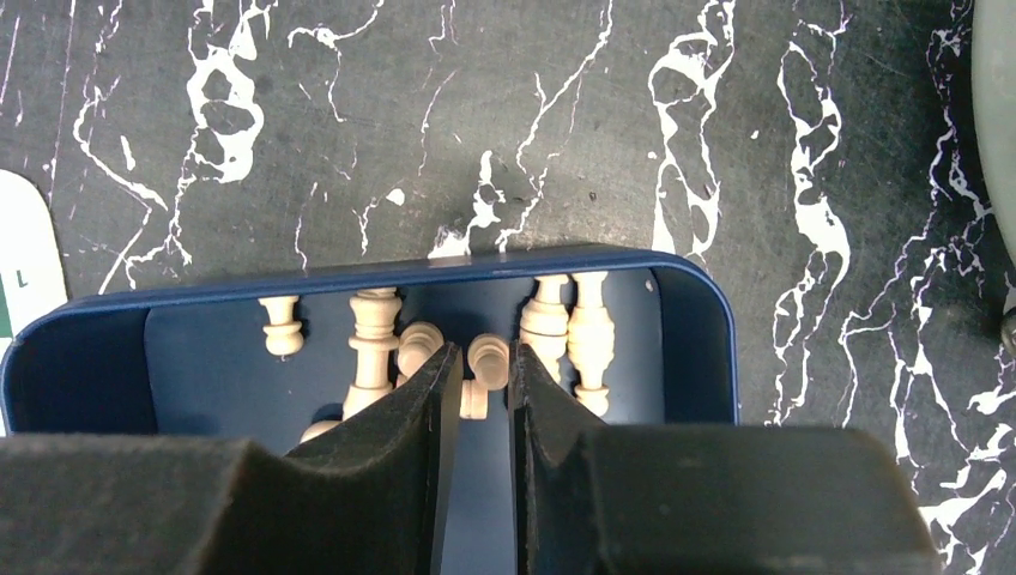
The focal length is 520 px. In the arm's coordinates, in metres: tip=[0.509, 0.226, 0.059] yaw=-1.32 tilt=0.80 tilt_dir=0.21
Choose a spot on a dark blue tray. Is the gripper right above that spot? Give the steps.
Dark blue tray: pixel (143, 362)
Going straight down, the gripper lands at: (481, 338)
Error right in the picture ≈ -0.115 m
Error up in the picture ≈ -0.008 m
Picture right, in the arm's axes = (cos(yaw), sin(yaw)) = (cos(-1.32), sin(-1.32)) = (0.248, -0.969)
Picture up, in the arm's axes = (-sin(yaw), cos(yaw)) = (0.969, 0.248)
Move = error right * picture right + error up * picture up = -0.115 * (0.248, -0.969) + (-0.008) * (0.969, 0.248) = (-0.036, 0.109) m
New position = tip + move = (0.509, 0.226) + (-0.036, 0.109) = (0.473, 0.335) m
Length of the move = sqrt((-0.036)^2 + 0.109^2) = 0.115 m
Lined up (within 0.02 m)? 0.115 >= 0.02, so no
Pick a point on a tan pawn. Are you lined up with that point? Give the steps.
Tan pawn: pixel (544, 314)
Going straight down, the gripper lands at: (481, 338)
Error right in the picture ≈ 0.022 m
Error up in the picture ≈ 0.008 m
Picture right, in the arm's axes = (cos(yaw), sin(yaw)) = (cos(-1.32), sin(-1.32)) = (0.248, -0.969)
Picture up, in the arm's axes = (-sin(yaw), cos(yaw)) = (0.969, 0.248)
Move = error right * picture right + error up * picture up = 0.022 * (0.248, -0.969) + 0.008 * (0.969, 0.248) = (0.013, -0.019) m
New position = tip + move = (0.509, 0.226) + (0.013, -0.019) = (0.522, 0.207) m
Length of the move = sqrt(0.013^2 + (-0.019)^2) = 0.023 m
Lined up (within 0.02 m)? 0.023 >= 0.02, so no
